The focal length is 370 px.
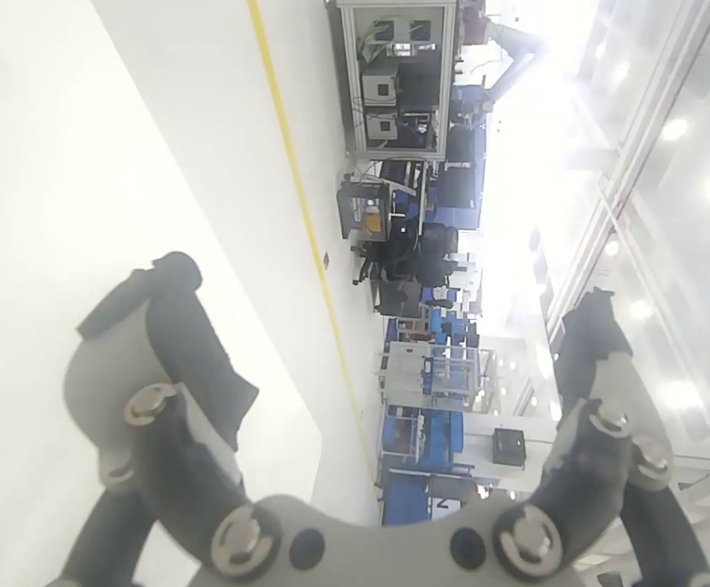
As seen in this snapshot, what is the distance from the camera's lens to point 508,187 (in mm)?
5584

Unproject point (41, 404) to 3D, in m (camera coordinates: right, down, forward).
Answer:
(-0.204, 0.073, 0.277)

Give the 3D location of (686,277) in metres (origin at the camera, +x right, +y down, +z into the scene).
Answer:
(4.229, -0.200, 4.263)

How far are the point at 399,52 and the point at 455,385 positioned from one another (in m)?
4.786

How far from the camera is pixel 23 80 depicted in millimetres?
250

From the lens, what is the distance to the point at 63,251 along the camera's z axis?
0.931 feet

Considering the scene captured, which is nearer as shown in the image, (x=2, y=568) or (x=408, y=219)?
(x=2, y=568)

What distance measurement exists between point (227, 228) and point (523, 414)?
6.186 m

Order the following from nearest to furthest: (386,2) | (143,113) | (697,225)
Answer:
(143,113) < (386,2) < (697,225)

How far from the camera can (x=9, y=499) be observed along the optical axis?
26.3 cm

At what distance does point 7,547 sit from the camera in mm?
265

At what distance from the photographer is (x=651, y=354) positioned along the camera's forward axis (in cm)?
484.3

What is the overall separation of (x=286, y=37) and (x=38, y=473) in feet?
7.428

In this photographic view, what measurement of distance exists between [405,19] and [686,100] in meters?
4.086

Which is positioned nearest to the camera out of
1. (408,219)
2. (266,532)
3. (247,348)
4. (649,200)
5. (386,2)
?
(266,532)

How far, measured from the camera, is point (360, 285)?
12.731 feet

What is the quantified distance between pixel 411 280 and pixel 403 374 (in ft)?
7.642

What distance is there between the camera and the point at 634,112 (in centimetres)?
466.0

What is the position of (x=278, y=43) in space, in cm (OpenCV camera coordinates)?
(-37.1, -127.1, 191.5)

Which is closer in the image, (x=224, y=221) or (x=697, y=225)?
(x=224, y=221)

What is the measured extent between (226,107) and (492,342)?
6034 millimetres

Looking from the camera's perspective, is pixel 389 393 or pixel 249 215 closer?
pixel 249 215

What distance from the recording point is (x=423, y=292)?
4.462 metres
